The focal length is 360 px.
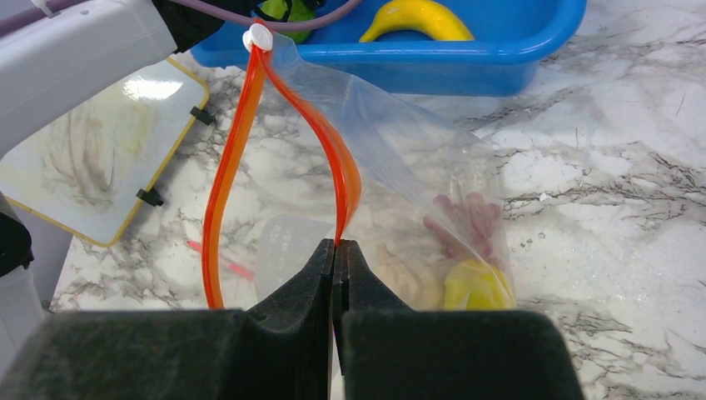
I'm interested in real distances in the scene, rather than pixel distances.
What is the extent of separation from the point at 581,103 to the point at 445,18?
0.16 metres

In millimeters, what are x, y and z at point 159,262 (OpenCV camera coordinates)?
(-292, 89, 534)

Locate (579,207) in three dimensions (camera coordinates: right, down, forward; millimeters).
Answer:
(207, 5, 330)

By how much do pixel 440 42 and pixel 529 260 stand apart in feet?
0.69

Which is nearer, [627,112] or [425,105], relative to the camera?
[627,112]

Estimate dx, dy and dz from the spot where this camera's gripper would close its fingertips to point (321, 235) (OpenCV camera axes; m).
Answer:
(-0.034, 0.021, 0.283)

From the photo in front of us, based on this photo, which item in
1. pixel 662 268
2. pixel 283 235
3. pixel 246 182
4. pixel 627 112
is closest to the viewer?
pixel 662 268

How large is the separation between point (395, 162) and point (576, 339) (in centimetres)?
24.0

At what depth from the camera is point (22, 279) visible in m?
0.30

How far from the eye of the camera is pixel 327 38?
484 millimetres

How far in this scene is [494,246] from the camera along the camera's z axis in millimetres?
347

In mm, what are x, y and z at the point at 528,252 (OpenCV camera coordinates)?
(163, 47, 340)

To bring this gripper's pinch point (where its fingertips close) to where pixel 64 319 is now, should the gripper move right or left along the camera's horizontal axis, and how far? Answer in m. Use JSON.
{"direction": "left", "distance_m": 0.021}

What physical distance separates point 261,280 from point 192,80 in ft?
0.99

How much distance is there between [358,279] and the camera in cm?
9.9

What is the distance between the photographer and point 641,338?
293 millimetres

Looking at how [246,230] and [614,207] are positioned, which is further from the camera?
[246,230]

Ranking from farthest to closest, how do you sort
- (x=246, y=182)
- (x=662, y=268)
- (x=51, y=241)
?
(x=51, y=241)
(x=246, y=182)
(x=662, y=268)

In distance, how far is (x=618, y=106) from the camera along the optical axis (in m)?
0.33

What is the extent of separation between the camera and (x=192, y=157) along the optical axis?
55.0cm

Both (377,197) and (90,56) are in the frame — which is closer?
(90,56)

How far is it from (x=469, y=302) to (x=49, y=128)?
0.59 m

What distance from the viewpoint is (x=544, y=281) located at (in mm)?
329

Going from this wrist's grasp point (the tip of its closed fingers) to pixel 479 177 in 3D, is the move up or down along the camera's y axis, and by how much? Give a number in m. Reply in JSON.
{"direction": "up", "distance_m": 0.044}

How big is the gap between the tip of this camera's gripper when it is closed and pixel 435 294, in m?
0.23

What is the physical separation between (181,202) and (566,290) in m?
0.51

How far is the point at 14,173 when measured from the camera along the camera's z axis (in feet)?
1.64
